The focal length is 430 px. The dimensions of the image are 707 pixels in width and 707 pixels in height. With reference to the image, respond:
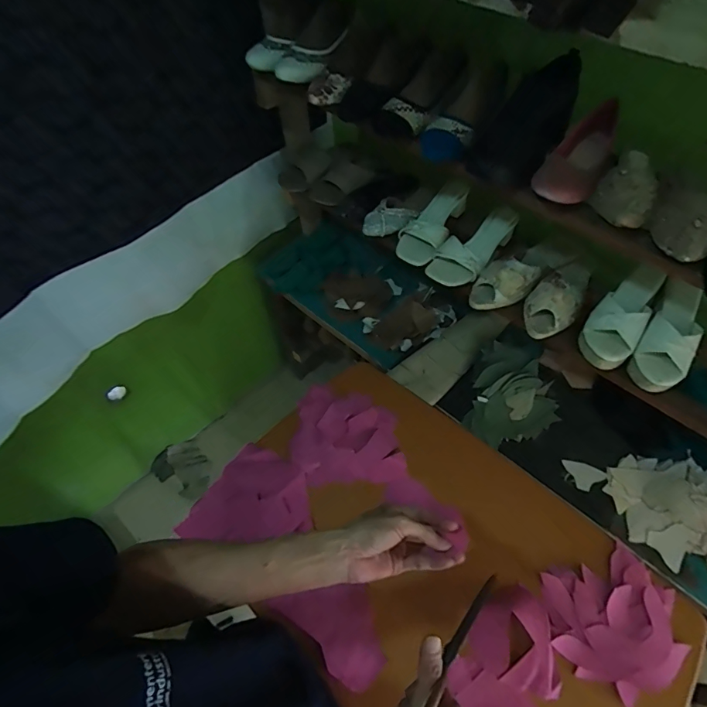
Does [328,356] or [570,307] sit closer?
[570,307]

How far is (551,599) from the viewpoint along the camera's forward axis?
65.8 cm

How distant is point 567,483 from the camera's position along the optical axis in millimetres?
853

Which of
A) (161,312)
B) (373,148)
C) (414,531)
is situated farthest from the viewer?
(161,312)

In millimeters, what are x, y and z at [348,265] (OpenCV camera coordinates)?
(-14, -246, 1212)

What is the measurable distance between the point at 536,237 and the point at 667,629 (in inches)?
28.20

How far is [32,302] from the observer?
89.9cm

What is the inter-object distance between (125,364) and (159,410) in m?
0.249

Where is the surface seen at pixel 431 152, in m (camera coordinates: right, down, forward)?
(0.121, -0.313, 0.676)

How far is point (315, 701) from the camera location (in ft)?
1.260

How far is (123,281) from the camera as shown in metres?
0.978

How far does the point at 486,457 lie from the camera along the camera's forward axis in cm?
78.7

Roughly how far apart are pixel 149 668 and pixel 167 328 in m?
1.006

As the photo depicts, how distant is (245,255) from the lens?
3.953 ft

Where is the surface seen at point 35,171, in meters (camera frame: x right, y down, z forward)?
(-0.547, -0.314, 0.746)

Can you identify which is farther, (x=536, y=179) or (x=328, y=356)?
(x=328, y=356)

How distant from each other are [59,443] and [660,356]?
1501mm

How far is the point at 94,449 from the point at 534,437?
1.275 meters

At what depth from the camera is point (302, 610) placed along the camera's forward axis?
25.60 inches

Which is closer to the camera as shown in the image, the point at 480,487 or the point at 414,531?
the point at 414,531

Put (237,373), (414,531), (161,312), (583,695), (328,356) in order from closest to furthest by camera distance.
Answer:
(414,531)
(583,695)
(161,312)
(237,373)
(328,356)

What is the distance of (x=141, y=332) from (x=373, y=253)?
2.114 feet

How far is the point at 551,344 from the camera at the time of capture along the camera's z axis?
1029 millimetres
